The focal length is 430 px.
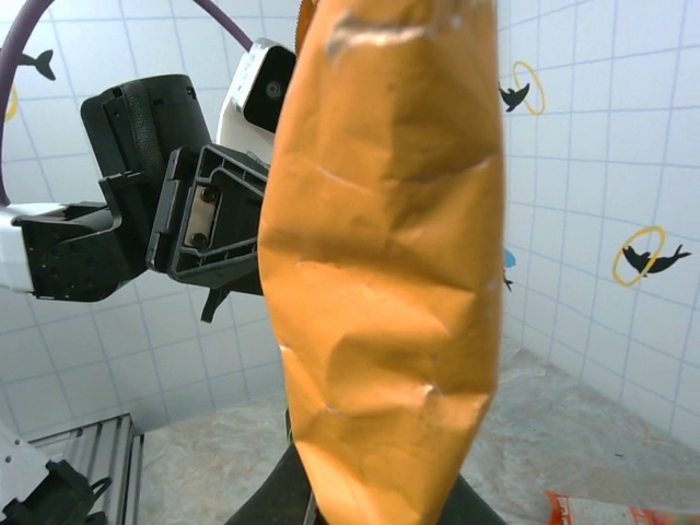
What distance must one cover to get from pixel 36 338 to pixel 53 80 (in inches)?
14.96

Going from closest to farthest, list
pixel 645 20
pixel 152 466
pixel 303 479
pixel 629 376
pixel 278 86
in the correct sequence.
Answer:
pixel 303 479 < pixel 278 86 < pixel 645 20 < pixel 152 466 < pixel 629 376

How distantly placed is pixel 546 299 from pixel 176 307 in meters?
0.668

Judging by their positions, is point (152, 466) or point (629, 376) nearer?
point (152, 466)

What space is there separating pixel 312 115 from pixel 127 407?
2.693ft

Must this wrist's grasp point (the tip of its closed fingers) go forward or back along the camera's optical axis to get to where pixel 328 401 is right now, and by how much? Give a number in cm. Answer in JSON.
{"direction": "back", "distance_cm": 2.8}

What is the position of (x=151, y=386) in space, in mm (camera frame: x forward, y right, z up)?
(743, -354, -216)

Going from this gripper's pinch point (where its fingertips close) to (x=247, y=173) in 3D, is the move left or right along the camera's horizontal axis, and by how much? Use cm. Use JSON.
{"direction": "left", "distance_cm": 4.8}

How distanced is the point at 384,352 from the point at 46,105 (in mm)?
709

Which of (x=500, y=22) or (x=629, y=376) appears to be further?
(x=500, y=22)

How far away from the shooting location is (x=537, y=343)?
844 millimetres

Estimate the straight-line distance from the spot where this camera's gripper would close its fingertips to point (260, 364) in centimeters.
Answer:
75.9

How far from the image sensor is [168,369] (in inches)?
29.39

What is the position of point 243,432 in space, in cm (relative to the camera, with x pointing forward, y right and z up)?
(67.7, -17.6, -26.9)

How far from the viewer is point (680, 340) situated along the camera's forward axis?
58.9 cm

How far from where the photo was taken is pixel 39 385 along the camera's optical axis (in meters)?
0.670

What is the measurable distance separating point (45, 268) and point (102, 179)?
0.071 m

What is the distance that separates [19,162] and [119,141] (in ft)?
1.482

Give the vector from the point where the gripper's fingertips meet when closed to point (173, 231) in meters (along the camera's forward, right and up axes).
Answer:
(0.111, -0.089, 0.050)

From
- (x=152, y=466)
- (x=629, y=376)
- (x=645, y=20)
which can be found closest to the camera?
(x=645, y=20)

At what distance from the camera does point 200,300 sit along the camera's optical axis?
2.413 ft

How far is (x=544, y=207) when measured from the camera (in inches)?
30.12

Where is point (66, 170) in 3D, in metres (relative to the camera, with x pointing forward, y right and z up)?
(0.609, -0.414, 0.134)

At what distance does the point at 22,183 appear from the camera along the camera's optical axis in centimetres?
59.2

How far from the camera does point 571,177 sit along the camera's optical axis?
0.700m

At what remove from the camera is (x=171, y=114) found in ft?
0.879
